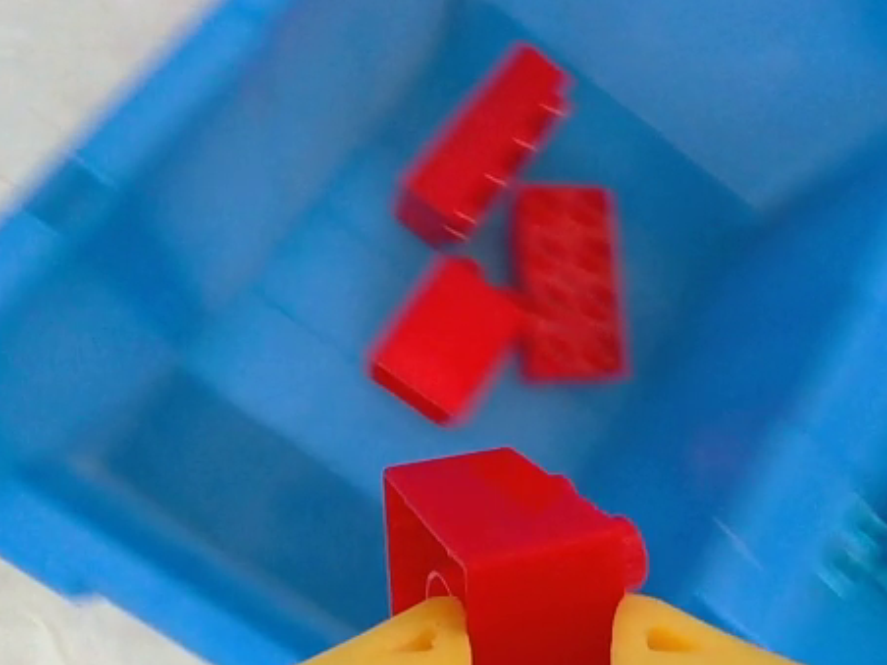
> Suppose the blue tray seen at column 187, row 250 moved straight down the image without any sideways drift. Would it end up in the left half of the frame?
yes
> Measured horizontally, which side edge of the photo is a shorter distance from the blue tray seen at column 187, row 250: right or left?
left
